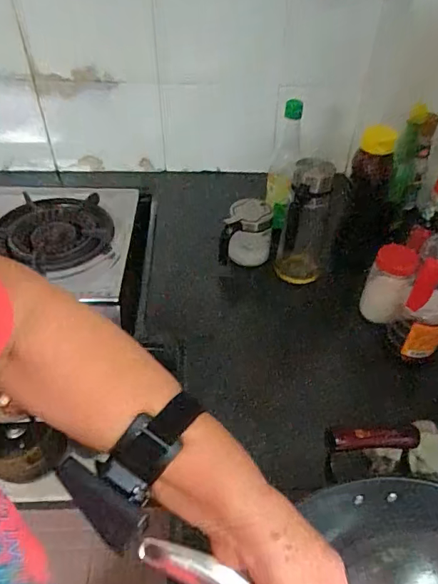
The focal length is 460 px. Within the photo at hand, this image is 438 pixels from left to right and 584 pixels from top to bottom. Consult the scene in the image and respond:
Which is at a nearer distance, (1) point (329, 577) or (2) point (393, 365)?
(1) point (329, 577)

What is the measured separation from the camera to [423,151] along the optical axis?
0.878 m

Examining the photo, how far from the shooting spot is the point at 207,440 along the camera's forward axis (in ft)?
0.980

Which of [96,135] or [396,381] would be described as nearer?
[396,381]

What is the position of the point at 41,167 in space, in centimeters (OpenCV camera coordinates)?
(-40.3, -27.8, 110.5)

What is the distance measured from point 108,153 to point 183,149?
18.9 centimetres

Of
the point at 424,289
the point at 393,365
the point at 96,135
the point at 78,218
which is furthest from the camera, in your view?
the point at 96,135

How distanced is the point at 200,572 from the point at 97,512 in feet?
0.273

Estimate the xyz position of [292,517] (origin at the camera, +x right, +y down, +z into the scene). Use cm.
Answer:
(4.9, 15.2, 29.1)

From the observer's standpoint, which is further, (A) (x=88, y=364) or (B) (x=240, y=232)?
(B) (x=240, y=232)

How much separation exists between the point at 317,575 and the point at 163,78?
953mm

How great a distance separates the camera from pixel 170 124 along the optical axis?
1.140m

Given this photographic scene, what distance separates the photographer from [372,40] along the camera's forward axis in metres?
0.939

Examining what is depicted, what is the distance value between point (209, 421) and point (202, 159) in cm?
106.2

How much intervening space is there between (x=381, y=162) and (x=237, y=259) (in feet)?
0.944

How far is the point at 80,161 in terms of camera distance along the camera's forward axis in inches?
43.42

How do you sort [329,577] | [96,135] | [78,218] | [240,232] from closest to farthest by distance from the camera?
1. [329,577]
2. [240,232]
3. [78,218]
4. [96,135]

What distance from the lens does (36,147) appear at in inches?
42.34

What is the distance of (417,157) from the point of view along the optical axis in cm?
87.6

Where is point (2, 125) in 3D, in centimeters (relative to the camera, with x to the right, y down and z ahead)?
(-46.9, -35.6, 106.6)

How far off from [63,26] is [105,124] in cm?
20.2

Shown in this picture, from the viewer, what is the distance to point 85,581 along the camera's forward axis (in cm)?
106.5

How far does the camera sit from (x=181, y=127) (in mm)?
1159
